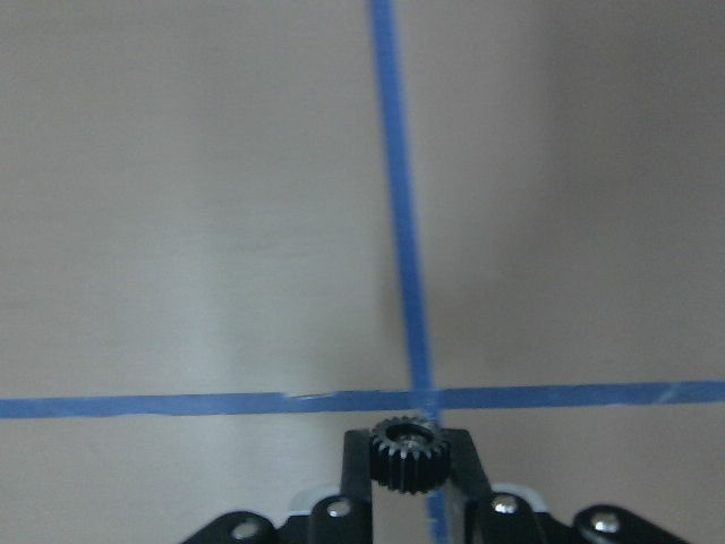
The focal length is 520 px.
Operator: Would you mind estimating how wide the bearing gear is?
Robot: Approx. 0.022 m
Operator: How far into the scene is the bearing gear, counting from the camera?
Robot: Approx. 0.142 m
